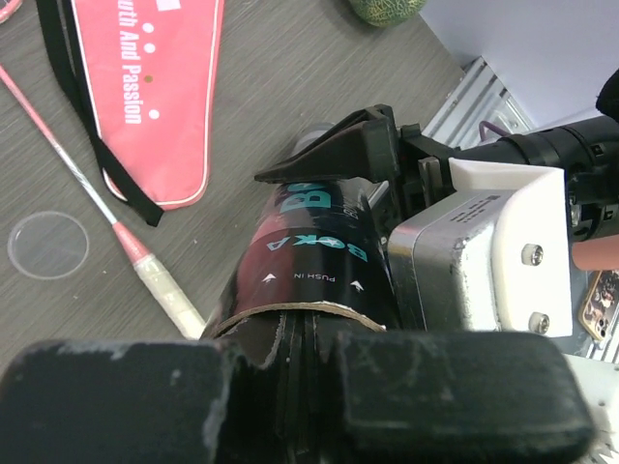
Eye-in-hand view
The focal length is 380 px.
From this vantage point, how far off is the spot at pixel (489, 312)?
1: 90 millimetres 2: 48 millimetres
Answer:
1: 90 millimetres
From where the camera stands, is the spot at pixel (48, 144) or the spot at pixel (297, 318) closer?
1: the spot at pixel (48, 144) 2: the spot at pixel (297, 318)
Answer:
2: the spot at pixel (297, 318)
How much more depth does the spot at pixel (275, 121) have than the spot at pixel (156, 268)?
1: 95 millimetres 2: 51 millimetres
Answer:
1: 95 millimetres
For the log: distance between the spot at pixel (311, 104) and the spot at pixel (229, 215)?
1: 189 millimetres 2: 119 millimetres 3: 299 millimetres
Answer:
1: 189 millimetres
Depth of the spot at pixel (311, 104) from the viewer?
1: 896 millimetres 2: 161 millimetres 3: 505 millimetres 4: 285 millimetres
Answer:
3: 505 millimetres
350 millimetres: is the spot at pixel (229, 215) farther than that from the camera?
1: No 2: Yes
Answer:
2: Yes
